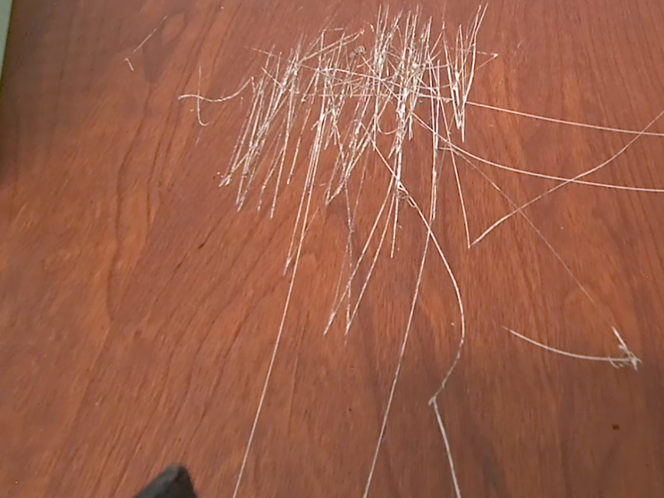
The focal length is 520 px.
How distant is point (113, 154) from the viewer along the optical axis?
277 millimetres

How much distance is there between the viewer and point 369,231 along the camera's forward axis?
0.214m

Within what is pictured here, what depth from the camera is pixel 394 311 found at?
192 mm

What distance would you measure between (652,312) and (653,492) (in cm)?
5.5

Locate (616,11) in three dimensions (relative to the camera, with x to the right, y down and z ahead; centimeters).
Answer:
(15.5, -12.2, 24.8)

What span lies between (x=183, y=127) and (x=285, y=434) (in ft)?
0.519

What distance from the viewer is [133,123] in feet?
0.939

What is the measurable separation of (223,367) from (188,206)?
0.257ft

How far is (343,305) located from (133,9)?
0.249 meters

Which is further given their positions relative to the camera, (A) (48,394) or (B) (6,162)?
(B) (6,162)

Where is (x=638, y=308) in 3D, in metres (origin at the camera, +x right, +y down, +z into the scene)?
(0.107, 0.020, 0.164)

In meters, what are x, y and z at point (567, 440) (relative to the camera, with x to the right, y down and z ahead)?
(0.073, 0.055, 0.151)

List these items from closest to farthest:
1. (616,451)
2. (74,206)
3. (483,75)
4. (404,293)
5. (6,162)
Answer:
(616,451)
(404,293)
(483,75)
(74,206)
(6,162)

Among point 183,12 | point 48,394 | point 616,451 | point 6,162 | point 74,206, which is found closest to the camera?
point 616,451

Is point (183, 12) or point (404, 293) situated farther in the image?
point (183, 12)

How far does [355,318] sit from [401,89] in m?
0.117

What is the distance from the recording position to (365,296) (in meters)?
0.198

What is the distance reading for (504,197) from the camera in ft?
0.669

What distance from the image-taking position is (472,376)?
170mm

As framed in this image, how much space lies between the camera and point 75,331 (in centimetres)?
22.7

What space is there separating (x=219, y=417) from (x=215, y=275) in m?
0.054

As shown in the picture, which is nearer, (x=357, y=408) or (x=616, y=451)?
(x=616, y=451)

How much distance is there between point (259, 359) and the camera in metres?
0.198
